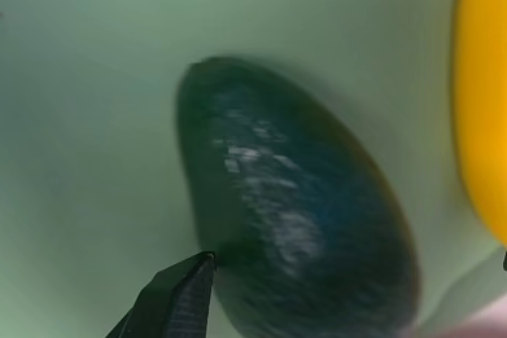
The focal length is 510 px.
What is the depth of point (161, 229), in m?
0.16
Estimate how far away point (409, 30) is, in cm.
16.8
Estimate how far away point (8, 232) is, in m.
0.14
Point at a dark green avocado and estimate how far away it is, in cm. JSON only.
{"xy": [301, 220], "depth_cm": 12.9}
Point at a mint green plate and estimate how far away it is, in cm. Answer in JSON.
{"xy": [56, 39], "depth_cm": 12.7}
